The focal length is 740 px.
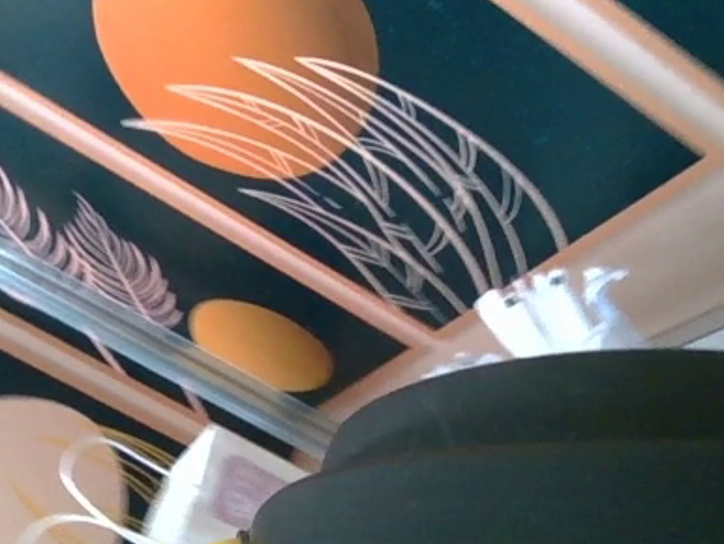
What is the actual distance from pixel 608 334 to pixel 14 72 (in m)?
0.540

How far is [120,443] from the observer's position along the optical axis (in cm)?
83.1

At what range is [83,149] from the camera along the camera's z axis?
0.683m

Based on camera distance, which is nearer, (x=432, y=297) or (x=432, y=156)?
(x=432, y=156)

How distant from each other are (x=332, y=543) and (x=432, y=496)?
11 mm

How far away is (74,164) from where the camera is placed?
70.2 cm

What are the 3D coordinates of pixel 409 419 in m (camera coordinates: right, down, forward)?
(0.005, 0.015, 0.076)

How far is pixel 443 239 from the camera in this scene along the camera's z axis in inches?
25.90

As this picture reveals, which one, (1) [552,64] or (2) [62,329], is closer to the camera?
(1) [552,64]

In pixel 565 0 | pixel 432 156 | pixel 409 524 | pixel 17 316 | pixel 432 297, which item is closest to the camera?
pixel 409 524

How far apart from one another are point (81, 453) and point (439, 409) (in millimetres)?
822

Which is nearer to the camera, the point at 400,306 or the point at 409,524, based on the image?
the point at 409,524

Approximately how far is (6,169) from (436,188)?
1.449 feet

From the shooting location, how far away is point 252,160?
642 millimetres

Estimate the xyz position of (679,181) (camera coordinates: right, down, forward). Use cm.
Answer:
(22.2, -6.3, 55.8)

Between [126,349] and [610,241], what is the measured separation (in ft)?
1.840

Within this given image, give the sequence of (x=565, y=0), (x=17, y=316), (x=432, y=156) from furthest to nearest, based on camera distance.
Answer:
1. (x=17, y=316)
2. (x=432, y=156)
3. (x=565, y=0)

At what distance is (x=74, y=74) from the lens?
615 millimetres

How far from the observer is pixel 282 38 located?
54.4cm

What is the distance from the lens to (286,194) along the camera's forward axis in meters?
0.664

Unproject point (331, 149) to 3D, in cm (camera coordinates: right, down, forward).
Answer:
(-2.7, -9.9, 61.2)

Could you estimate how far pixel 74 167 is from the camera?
705 millimetres

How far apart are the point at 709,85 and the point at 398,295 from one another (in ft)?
1.068
